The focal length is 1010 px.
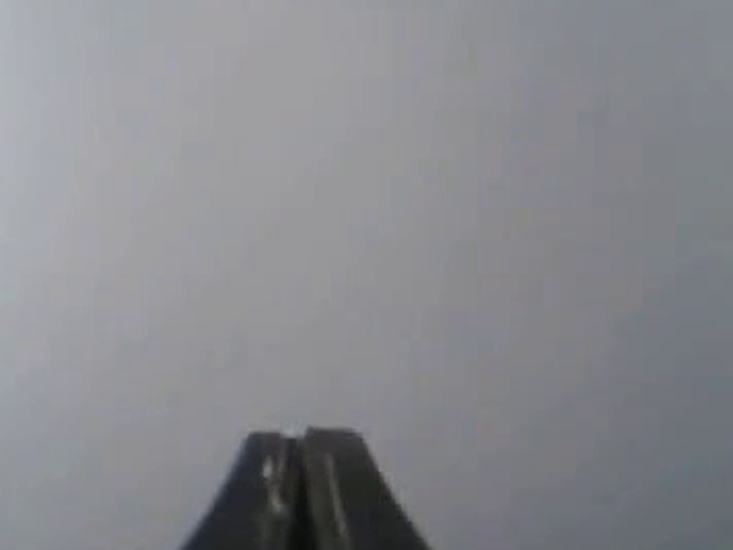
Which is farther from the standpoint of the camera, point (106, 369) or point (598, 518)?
point (598, 518)

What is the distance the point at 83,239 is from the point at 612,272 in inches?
10.55

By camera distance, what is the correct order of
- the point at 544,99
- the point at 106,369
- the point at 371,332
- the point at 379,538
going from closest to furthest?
the point at 379,538 → the point at 106,369 → the point at 371,332 → the point at 544,99

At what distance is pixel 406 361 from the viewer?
1.634 ft

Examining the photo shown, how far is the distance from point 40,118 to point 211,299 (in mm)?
119

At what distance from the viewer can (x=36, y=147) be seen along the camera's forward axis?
0.47m

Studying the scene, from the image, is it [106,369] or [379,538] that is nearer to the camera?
[379,538]

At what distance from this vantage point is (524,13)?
549mm

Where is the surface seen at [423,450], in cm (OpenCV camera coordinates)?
(2.7, 8.3, 49.2)

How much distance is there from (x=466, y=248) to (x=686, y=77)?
0.16 meters

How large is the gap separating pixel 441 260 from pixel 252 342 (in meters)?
0.10

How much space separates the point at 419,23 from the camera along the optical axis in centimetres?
53.3

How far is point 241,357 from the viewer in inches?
18.82

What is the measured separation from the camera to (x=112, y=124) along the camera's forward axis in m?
0.48

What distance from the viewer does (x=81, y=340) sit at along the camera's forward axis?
0.46 m

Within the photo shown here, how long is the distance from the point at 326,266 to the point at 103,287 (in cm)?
10.7

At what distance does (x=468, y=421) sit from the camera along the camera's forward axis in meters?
0.50

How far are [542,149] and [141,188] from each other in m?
0.21

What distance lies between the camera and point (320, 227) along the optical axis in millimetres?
500

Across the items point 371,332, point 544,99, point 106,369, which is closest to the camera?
point 106,369

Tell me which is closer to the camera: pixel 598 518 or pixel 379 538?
pixel 379 538

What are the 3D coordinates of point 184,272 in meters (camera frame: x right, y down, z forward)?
(-0.087, -0.001, 0.479)

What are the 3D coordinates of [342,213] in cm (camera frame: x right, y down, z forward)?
(-1.2, -3.1, 50.5)
